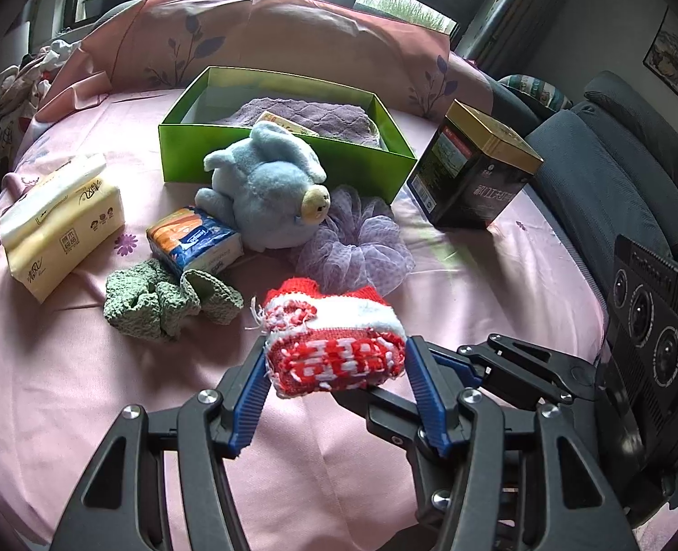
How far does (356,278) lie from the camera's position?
8.47 inches

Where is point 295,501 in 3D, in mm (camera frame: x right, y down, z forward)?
(-28, 142, 131)

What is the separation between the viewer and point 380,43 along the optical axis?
0.476 m

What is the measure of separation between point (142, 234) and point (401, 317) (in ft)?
0.818

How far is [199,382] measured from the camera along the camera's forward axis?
6.24 inches

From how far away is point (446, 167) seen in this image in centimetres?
30.4

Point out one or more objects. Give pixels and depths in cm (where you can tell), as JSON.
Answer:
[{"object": "open green box", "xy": [185, 154], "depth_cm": 22.4}, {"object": "grey chair", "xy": [616, 166]}, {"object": "purple mesh scrunchie", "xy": [362, 248]}, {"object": "blue plush toy", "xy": [272, 193], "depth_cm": 18.4}, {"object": "yellow tissue pack", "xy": [63, 220]}, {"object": "pink pillow", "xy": [276, 34]}]

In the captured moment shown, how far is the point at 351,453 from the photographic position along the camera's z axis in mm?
160

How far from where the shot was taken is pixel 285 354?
0.095 metres

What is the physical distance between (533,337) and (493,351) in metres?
0.215

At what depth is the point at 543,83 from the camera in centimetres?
72.4

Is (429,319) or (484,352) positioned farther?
(429,319)

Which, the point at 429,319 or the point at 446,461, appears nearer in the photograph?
the point at 446,461

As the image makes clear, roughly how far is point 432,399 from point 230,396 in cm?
6.4

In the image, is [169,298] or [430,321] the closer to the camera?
[169,298]

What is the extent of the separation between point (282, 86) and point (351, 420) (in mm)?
436

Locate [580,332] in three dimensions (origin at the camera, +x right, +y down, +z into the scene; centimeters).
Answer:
(42.3, 10.2, 34.3)

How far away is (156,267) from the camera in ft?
0.581
